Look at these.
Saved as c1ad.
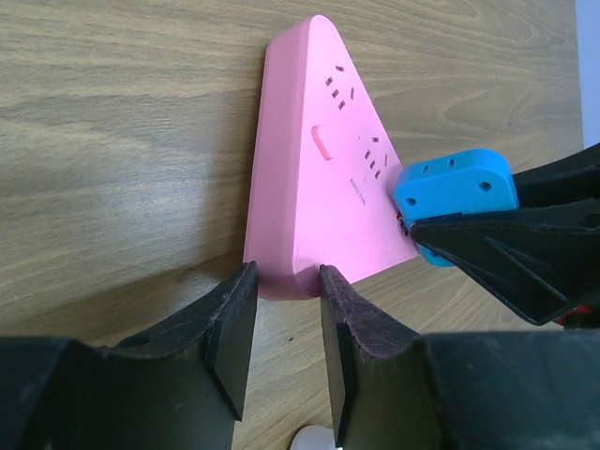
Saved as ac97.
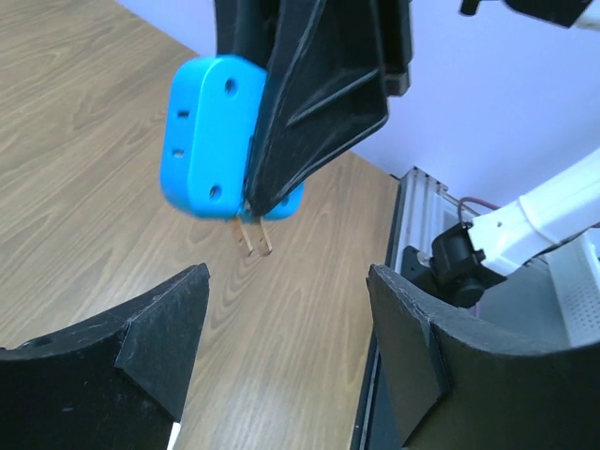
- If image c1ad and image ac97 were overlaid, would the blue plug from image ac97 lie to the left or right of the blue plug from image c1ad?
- left
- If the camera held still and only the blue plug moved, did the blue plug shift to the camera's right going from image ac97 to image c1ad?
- yes
